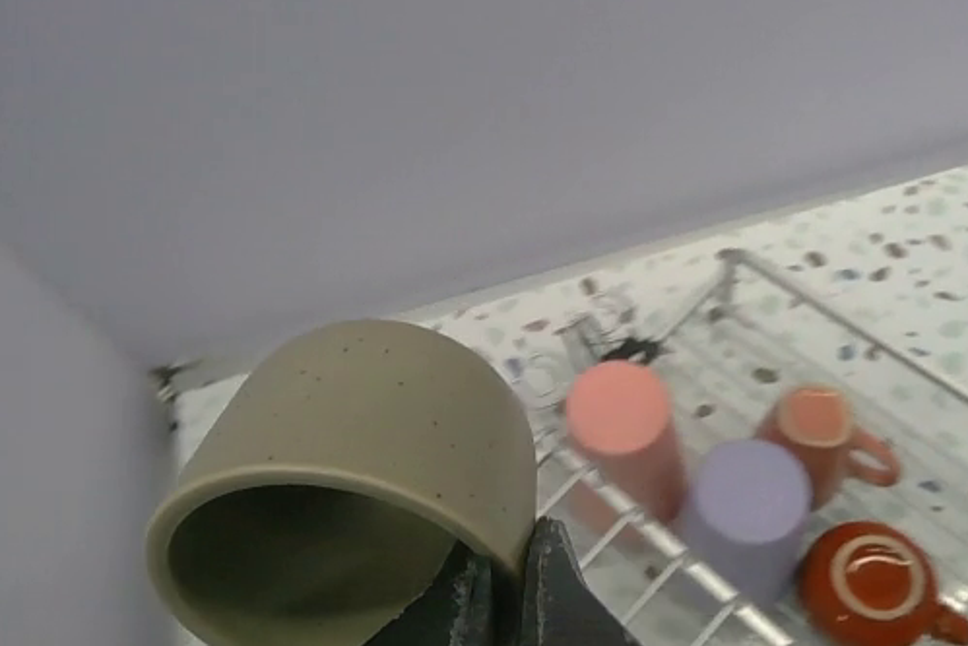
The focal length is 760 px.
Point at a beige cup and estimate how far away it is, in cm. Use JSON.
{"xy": [371, 447], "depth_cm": 11.5}
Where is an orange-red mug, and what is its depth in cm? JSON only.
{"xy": [811, 421], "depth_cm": 46.0}
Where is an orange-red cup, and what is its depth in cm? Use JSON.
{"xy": [617, 408], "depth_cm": 43.2}
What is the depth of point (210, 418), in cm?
65.9
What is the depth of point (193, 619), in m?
0.133
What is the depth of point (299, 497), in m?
0.159
